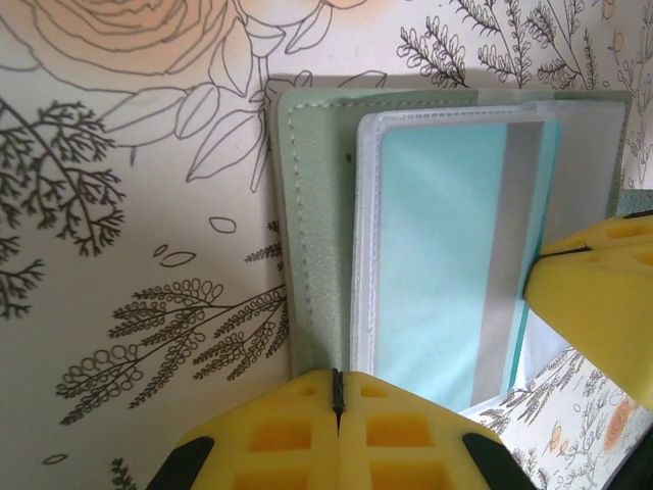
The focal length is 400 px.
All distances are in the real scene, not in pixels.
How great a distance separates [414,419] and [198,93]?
0.068 metres

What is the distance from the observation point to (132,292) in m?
0.069

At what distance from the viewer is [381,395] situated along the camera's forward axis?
0.253 feet

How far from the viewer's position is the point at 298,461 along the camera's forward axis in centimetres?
5.7

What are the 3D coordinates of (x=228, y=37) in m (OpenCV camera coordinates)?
(-0.018, -0.036, 0.068)

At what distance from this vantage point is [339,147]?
0.081 meters

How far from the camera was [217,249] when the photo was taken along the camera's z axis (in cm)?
7.6

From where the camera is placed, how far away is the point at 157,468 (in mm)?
79

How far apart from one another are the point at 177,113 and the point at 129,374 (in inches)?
1.85

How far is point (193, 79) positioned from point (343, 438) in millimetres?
64

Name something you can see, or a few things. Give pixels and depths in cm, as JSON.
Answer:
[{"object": "card holder", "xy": [311, 235], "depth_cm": 8.3}]

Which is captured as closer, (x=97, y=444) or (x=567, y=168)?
(x=97, y=444)

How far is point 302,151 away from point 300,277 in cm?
2.6

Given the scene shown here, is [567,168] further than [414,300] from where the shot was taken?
Yes

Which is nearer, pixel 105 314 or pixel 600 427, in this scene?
pixel 105 314

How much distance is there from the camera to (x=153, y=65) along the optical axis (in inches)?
2.47

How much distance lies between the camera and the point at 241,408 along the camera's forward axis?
0.072 meters

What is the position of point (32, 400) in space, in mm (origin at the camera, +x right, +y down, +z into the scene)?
(-48, 25, 63)
